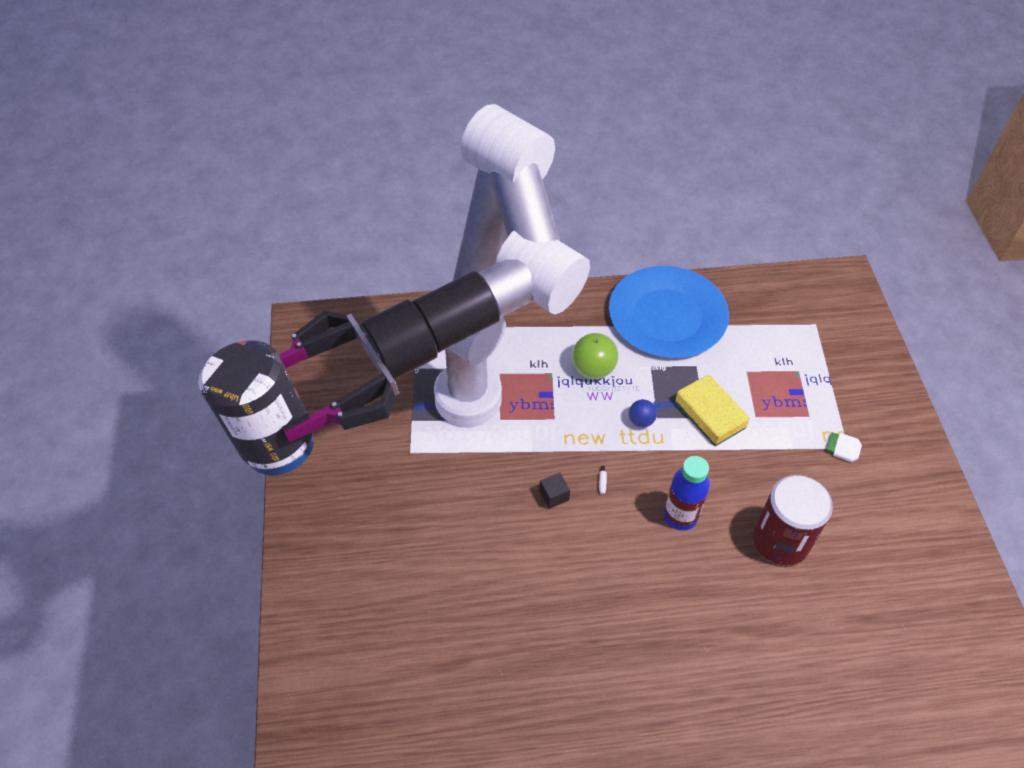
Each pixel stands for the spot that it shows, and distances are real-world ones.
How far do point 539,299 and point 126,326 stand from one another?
1.502m

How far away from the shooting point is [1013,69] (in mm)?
2817

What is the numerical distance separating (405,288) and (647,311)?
96.4 centimetres

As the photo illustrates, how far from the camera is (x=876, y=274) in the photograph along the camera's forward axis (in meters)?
2.344

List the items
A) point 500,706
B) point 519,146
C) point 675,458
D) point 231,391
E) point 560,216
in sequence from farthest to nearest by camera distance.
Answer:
1. point 560,216
2. point 675,458
3. point 500,706
4. point 519,146
5. point 231,391

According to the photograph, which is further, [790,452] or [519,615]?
[790,452]

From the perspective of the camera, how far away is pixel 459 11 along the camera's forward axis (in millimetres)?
2961

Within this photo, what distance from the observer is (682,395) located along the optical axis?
1.347m

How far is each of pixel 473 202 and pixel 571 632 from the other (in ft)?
1.738

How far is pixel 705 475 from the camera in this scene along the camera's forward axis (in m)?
1.165

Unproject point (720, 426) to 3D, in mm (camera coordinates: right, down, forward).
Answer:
(285, 58, 1317)

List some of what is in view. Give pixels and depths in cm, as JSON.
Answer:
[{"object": "can", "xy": [792, 520], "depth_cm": 114.5}, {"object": "bottle", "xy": [687, 494], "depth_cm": 118.6}]

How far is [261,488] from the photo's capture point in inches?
78.12

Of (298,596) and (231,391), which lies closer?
(231,391)

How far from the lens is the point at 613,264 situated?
235.5cm

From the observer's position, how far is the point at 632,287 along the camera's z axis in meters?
1.485

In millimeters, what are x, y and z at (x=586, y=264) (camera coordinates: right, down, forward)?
(82, -131, 1057)

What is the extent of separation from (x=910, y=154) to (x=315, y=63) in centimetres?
168.9
